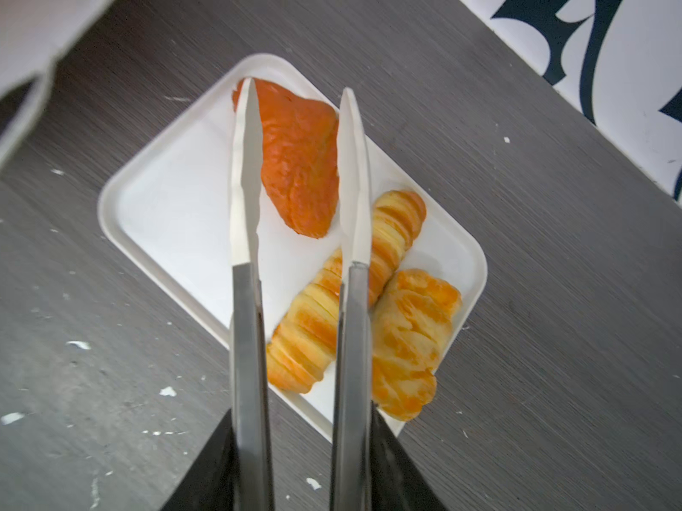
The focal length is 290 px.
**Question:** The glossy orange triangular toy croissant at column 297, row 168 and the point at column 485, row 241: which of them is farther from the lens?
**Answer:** the point at column 485, row 241

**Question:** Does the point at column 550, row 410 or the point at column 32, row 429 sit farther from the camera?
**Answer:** the point at column 550, row 410

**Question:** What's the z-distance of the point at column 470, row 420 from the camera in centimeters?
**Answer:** 28.5 cm

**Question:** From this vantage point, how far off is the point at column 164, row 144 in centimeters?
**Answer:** 23.3 cm

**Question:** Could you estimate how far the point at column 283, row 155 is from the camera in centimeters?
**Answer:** 22.3 cm

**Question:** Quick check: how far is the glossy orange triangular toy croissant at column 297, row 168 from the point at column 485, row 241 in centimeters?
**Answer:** 21.6 cm

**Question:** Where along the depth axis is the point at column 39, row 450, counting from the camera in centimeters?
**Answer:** 17.8 cm

